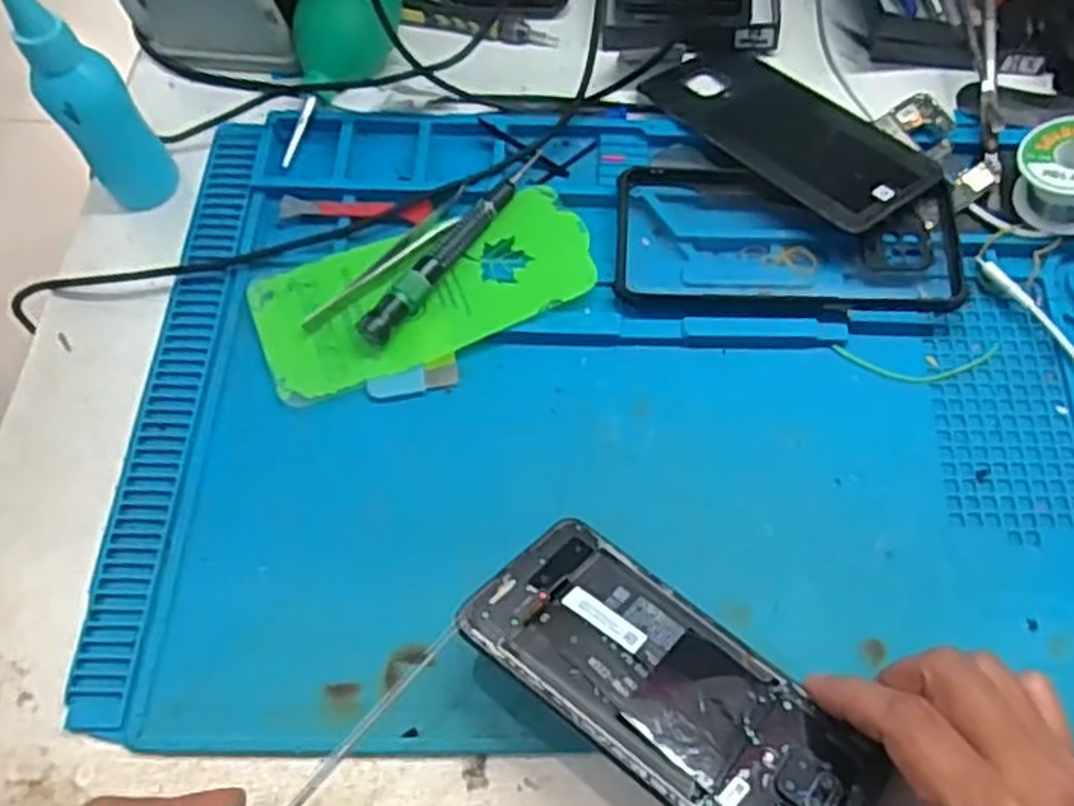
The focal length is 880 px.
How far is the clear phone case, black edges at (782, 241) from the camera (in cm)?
43.8
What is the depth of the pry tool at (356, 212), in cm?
44.0
